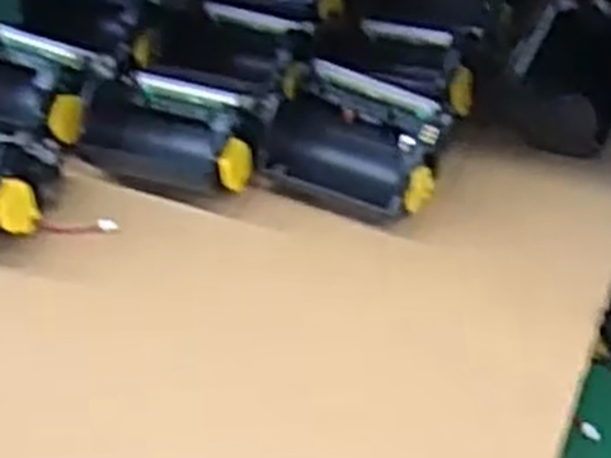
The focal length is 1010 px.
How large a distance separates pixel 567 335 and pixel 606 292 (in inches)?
1.18

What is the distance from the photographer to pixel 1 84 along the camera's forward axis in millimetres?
474

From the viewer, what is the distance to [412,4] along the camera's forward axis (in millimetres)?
512

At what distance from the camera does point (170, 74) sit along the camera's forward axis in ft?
1.501

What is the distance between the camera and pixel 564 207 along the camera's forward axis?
1.395 ft

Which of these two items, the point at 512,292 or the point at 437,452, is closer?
the point at 437,452

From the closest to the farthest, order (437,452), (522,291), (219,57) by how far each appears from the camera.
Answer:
(437,452) < (522,291) < (219,57)

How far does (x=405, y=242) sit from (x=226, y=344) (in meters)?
0.085

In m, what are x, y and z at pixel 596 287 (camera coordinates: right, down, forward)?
(0.116, 0.023, 0.402)

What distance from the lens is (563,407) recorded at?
36.9cm

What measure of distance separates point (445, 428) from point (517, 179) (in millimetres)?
121

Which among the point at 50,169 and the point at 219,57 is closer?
the point at 50,169

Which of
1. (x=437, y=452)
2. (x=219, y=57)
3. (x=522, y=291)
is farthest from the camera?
(x=219, y=57)

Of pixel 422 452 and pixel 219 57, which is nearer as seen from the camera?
pixel 422 452

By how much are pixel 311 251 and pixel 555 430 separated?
119mm

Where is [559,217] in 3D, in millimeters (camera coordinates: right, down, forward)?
(107, -5, 422)

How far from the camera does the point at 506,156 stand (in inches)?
17.42

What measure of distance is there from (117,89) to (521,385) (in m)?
0.212

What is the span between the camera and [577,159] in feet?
1.438

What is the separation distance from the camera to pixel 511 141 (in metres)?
0.448

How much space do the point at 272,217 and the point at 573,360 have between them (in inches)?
5.35

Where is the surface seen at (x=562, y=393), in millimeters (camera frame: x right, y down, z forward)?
(94, 60, 371)

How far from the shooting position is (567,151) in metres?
0.437
